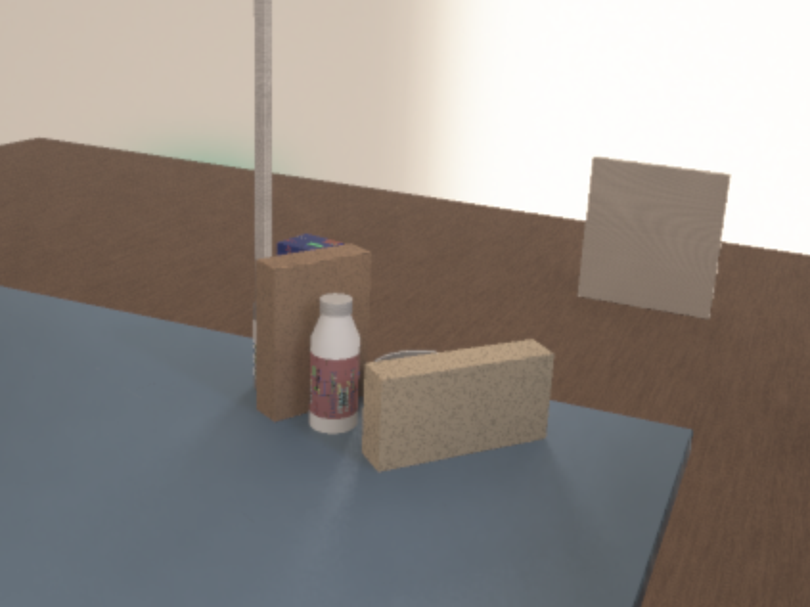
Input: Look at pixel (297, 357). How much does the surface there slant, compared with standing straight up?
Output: 0°
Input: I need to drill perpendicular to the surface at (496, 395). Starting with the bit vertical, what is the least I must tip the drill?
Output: 90°
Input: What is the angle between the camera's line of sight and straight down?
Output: 70°
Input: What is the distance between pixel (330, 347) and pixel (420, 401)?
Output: 105 millimeters
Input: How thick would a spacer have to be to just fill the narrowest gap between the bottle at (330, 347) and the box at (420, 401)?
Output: 45 millimeters
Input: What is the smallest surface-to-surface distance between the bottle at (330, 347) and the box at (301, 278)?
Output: 9 millimeters
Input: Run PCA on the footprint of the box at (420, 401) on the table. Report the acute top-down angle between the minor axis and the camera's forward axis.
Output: 24°
